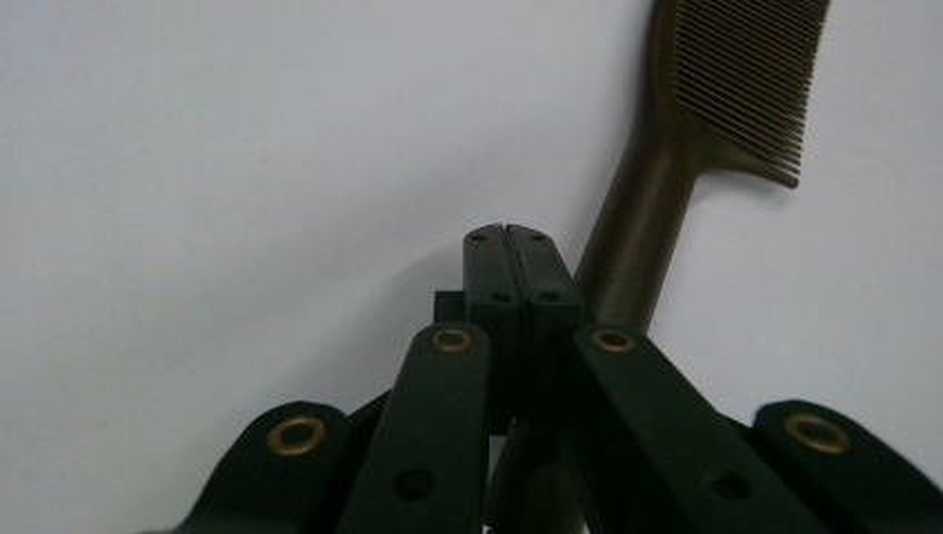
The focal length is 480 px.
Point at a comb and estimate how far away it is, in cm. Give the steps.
Pixel: (728, 61)
Endpoints: (632, 136), (796, 184)
Apparent span = √((796 − 632)² + (184 − 136)²) = 171 px
Real span ≈ 4.6 cm
Depth = focal length × real span ÷ apparent span = 480 × 4.6 ÷ 171 = 12.9 cm
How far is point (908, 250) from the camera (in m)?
0.124
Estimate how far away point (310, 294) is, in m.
0.110
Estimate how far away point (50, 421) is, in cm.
9.7
